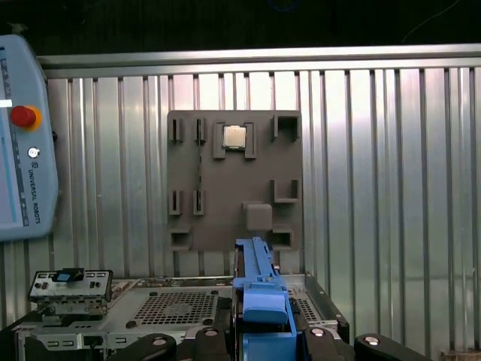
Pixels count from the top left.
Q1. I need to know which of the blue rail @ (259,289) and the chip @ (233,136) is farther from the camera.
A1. The chip is farther.

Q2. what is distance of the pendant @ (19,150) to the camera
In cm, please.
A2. Looks like 42.7 cm.

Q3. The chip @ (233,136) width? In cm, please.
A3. Maybe 3.3 cm.

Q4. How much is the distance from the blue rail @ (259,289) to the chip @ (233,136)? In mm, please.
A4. Looks like 336 mm.

